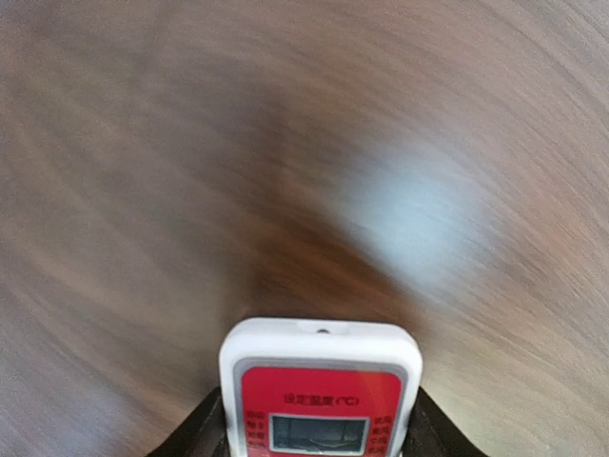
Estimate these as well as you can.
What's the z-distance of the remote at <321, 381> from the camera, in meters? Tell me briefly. Somewhere near 0.073 m.
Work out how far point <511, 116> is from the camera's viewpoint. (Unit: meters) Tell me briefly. Depth: 0.078 m.
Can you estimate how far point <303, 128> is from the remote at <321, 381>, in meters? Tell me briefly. Best guess: 0.064 m.
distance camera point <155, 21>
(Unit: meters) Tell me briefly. Maybe 0.075 m.
